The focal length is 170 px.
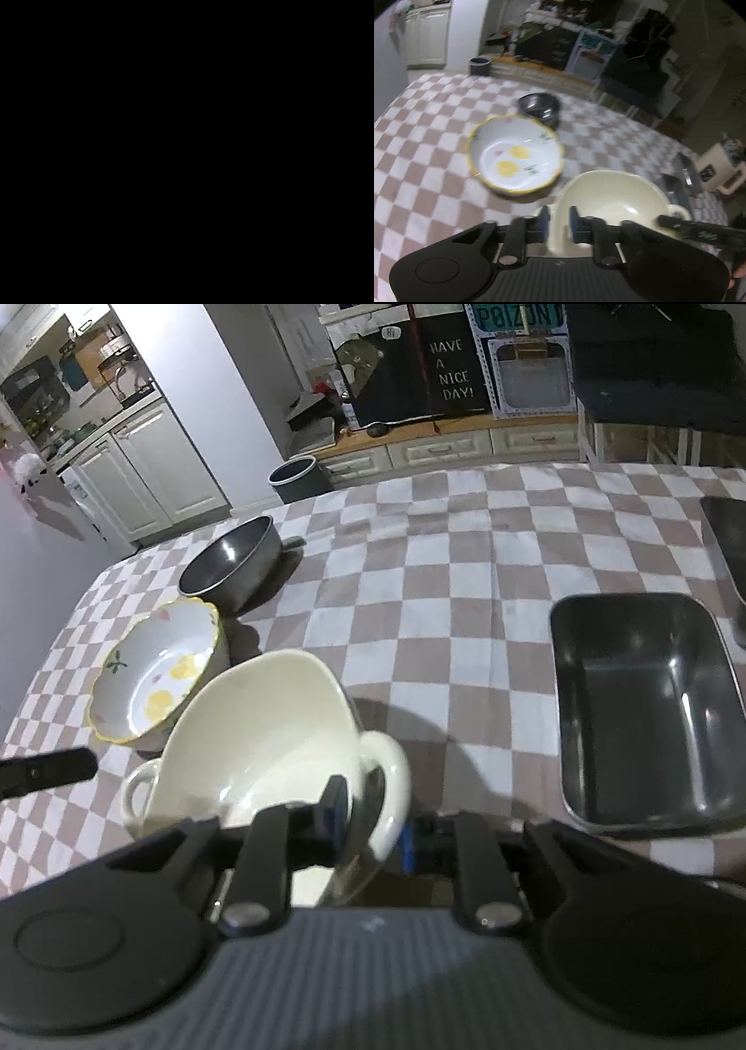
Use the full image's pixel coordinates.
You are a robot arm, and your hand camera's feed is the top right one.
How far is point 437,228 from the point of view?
0.18m

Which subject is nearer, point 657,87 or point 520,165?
point 520,165

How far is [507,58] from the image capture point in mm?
1558

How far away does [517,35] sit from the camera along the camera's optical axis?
144.5 centimetres

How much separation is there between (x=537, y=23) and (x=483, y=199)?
1850 mm

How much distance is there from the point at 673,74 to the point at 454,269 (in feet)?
7.76

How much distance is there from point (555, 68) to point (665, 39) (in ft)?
4.27

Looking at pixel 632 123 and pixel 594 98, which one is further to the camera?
pixel 594 98

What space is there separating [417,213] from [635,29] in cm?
198.9

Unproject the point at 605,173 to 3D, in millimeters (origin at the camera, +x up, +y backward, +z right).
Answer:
(-5, -202, 54)

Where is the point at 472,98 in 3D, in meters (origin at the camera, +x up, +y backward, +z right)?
(0.163, -0.337, -0.197)

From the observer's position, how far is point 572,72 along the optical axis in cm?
169.3

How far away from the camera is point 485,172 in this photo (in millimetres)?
244

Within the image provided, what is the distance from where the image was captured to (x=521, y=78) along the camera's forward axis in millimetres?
1721

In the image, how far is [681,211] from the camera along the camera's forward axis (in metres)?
0.20

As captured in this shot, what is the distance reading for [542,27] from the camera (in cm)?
130.9

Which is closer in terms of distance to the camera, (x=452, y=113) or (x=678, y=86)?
(x=452, y=113)
